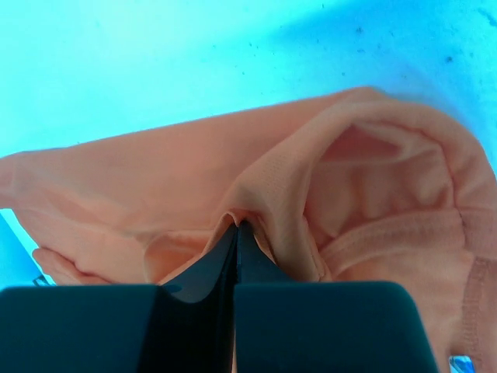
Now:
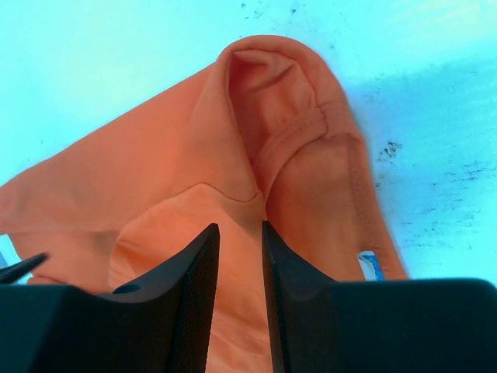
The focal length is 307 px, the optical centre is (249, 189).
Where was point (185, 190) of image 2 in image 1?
hidden
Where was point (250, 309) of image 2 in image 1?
hidden
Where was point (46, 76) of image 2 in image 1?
[45, 54]
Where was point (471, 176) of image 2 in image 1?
out of view
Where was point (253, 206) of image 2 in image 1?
hidden
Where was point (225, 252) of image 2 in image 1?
hidden
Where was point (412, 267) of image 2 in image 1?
out of view
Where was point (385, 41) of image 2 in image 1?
out of view
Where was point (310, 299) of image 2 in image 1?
on the gripper
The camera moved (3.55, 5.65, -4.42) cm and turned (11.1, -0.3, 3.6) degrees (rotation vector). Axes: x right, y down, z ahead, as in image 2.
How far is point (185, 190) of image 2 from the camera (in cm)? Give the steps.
Same point in image 1: hidden, so can't triangulate
Depth by eye ≈ 20.1 cm
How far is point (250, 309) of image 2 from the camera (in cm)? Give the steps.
Same point in image 1: hidden, so can't triangulate
Depth by eye ≈ 20.9 cm
